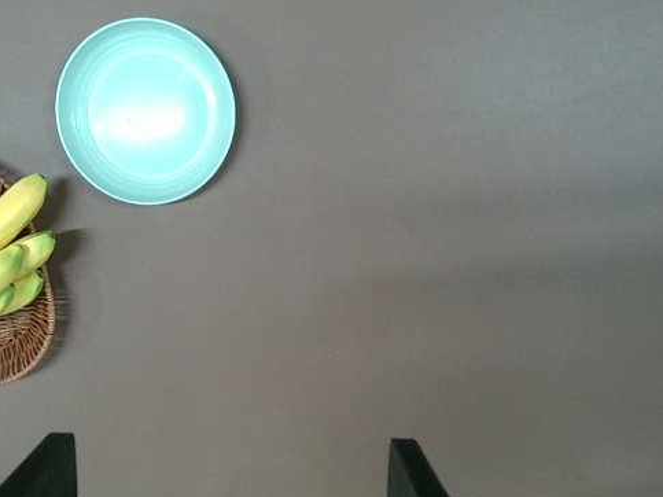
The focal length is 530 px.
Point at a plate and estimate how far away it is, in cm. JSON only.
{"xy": [144, 99], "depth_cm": 59.6}
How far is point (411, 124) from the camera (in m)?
0.600
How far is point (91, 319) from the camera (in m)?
0.658
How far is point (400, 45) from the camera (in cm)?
58.3
